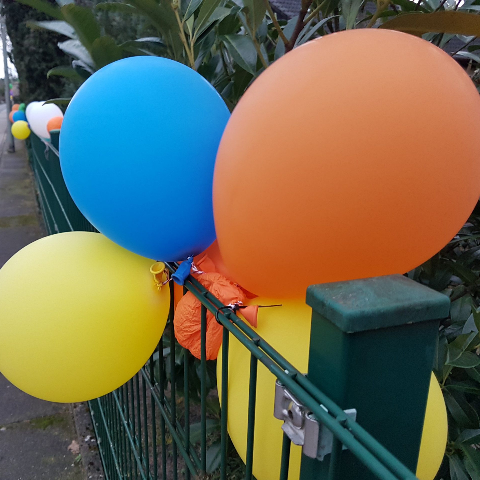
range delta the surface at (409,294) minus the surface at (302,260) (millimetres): -74
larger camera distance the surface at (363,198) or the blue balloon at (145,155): blue balloon at (145,155)
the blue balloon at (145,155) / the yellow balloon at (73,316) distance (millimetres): 203
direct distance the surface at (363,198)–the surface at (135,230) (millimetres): 246
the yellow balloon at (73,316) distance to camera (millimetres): 673
